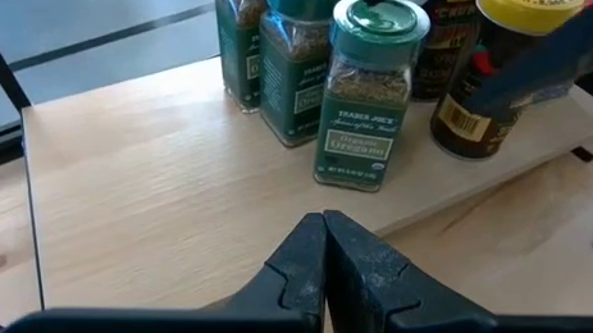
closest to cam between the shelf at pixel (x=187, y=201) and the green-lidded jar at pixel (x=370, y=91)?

The green-lidded jar.

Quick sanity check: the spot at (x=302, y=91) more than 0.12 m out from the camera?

Yep.

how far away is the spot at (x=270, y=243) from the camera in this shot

0.235 m.

